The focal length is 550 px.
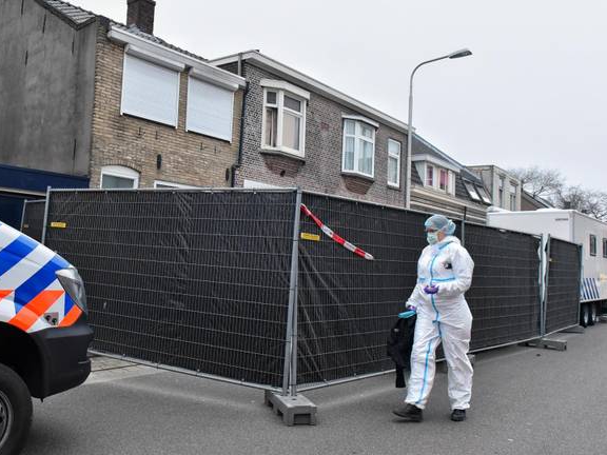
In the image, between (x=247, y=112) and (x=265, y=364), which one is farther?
(x=247, y=112)

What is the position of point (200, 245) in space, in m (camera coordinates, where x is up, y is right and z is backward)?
(-0.19, -1.05, -5.58)

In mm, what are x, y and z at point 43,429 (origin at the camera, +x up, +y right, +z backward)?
(-1659, -2133, -4391)

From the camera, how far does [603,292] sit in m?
15.2

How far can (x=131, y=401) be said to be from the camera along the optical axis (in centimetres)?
535

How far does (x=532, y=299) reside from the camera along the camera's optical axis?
9.88 metres

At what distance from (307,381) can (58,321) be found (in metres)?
2.45

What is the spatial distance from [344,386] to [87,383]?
9.50 feet

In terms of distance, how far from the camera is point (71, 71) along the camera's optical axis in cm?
1225

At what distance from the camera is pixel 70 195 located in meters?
6.68

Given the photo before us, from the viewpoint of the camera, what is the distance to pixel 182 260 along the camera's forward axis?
5662mm

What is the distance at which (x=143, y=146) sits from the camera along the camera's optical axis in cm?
1245

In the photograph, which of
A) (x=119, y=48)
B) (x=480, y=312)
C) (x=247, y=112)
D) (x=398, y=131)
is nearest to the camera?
(x=480, y=312)

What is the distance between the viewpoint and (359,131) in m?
19.7

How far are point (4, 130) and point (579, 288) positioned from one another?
14655mm

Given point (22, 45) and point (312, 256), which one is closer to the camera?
point (312, 256)

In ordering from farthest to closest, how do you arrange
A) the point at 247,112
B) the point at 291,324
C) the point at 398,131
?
the point at 398,131
the point at 247,112
the point at 291,324

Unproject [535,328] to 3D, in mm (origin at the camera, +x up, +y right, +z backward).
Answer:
(-1789, 4112, -10132)

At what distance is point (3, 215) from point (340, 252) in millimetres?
6959

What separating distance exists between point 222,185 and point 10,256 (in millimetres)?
11144

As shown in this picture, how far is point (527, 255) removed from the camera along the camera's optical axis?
31.7 ft

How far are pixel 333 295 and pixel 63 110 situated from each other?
9483 mm

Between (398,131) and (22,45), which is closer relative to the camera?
(22,45)
